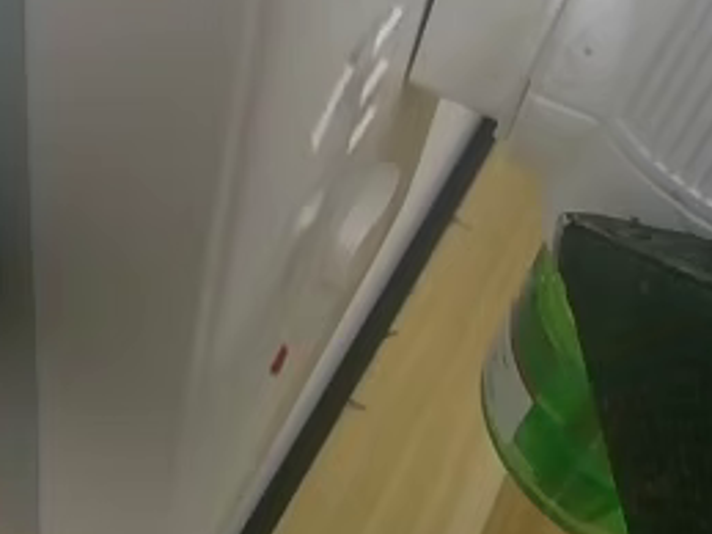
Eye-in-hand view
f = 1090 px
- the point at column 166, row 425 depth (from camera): 0.11 m
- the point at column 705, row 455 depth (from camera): 0.08 m
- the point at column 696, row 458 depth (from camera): 0.08 m
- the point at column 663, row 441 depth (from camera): 0.09 m
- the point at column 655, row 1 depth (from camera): 0.10 m
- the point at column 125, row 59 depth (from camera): 0.08 m
